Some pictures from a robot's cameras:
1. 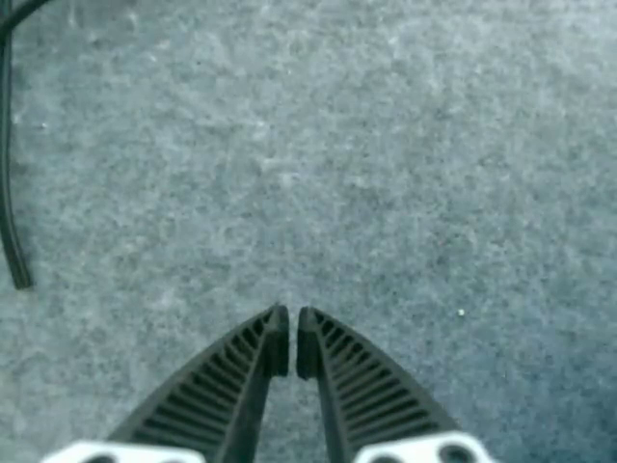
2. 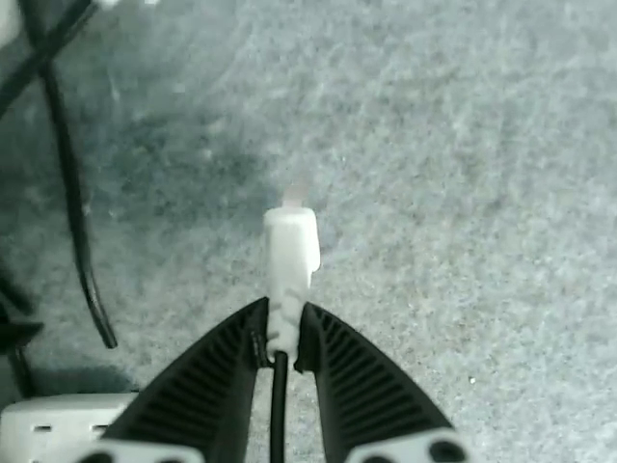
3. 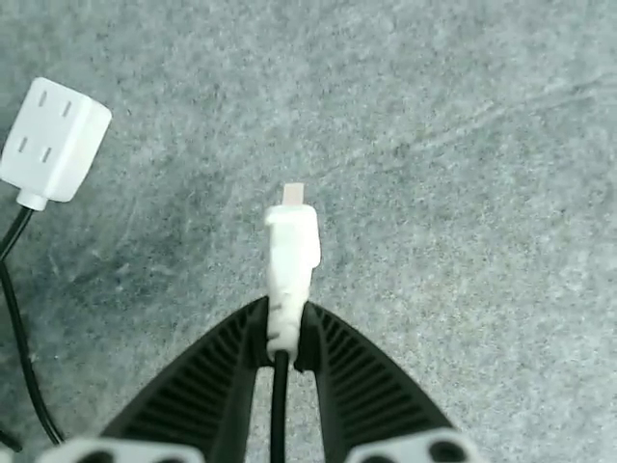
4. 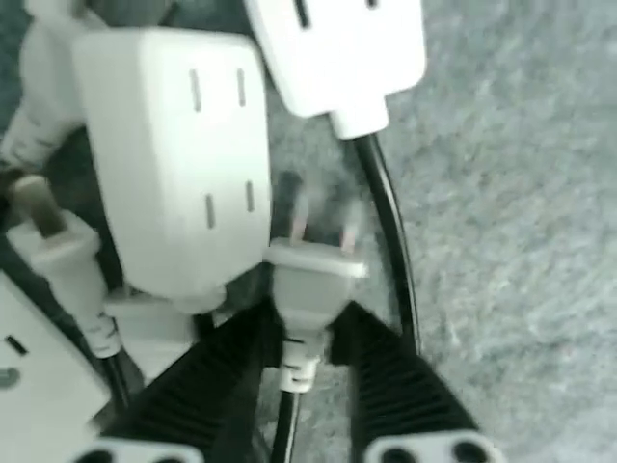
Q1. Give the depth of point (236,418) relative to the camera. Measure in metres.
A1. Approx. 0.088 metres

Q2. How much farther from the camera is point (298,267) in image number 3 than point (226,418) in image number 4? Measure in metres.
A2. 0.043 metres

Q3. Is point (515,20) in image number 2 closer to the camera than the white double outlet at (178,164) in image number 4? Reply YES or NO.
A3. NO

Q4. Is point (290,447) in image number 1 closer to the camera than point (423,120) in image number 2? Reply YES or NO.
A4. YES

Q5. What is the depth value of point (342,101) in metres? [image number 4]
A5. Approx. 0.086 metres

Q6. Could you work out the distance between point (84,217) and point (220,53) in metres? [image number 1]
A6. Approx. 0.068 metres

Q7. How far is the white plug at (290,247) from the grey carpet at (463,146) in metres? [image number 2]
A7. Approx. 0.074 metres

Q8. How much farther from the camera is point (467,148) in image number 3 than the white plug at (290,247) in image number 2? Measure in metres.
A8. 0.082 metres

